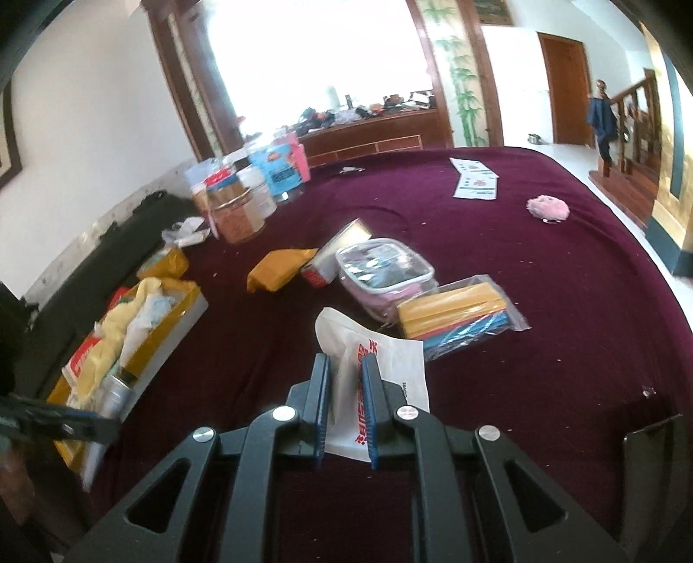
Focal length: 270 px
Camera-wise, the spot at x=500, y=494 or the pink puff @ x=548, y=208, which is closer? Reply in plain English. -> The spot at x=500, y=494 is closest.
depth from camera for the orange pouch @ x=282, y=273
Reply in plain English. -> About 27 centimetres.
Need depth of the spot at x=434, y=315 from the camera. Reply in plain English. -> I'd say 18 centimetres.
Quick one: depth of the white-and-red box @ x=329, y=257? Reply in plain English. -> Roughly 27 centimetres.
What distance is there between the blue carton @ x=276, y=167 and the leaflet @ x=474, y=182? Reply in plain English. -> Around 39 centimetres.
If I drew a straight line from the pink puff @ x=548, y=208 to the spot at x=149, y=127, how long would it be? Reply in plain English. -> ~194 centimetres
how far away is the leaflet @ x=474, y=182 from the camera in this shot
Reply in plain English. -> 39 centimetres.
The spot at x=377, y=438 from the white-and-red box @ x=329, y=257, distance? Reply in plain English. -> Roughly 21 centimetres in a straight line.
